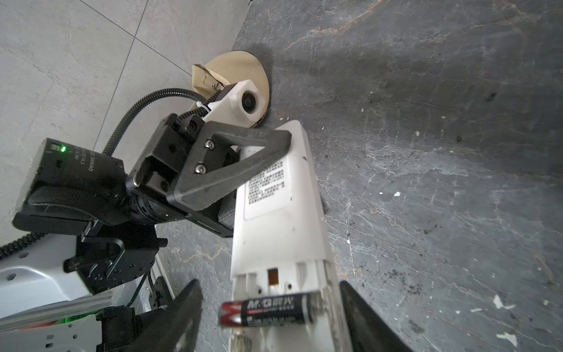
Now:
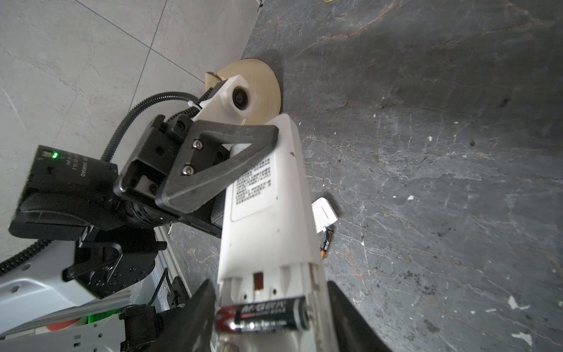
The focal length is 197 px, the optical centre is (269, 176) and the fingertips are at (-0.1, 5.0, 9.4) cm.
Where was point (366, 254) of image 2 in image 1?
[351, 252]
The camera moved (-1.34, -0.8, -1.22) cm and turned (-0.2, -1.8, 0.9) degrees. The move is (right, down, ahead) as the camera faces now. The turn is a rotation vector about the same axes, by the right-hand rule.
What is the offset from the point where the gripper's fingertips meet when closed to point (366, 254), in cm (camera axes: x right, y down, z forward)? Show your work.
In image 1: (351, 252)
Lens distortion: small
With the camera's turn undone = (351, 252) rotated by (0.2, 1.8, -0.9) degrees = (359, 251)
Disparity in x = 359 - 366 = -7 px, too small to triangulate
Depth ~ 25.5 cm
Right of the camera ~ 12.6 cm
Down from the camera ~ 9.4 cm
Offset = (right, down, depth) - fingertips = (12.6, 9.4, 25.5) - (-0.1, 5.0, 9.4) = (12.7, 4.4, 16.1) cm
Would the fingertips close on that exact spot? no
